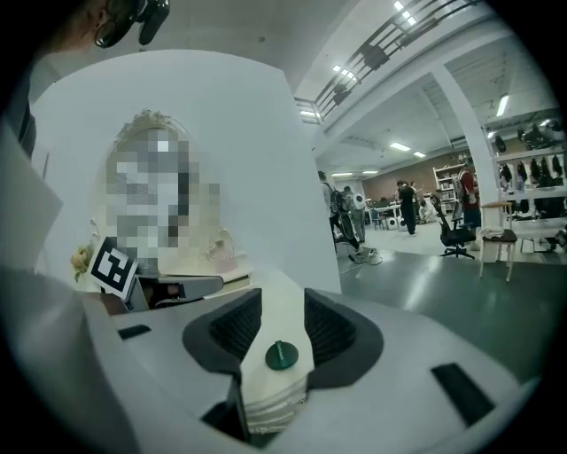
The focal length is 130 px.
Along the camera's viewing axis, pixel (283, 324) is 0.245 m out.
In the comparison between pixel (305, 265) and pixel (243, 204), the closer to the camera is pixel (243, 204).
When pixel (345, 136) and pixel (176, 132) are compared by distance to the camera, the closer is pixel (176, 132).
The camera is separated from pixel (269, 140) by 0.584 m.
Measured from the camera, pixel (229, 133) is 0.514 m away.
Pixel (176, 132) and pixel (345, 136) sit about 3.087 m from each other.
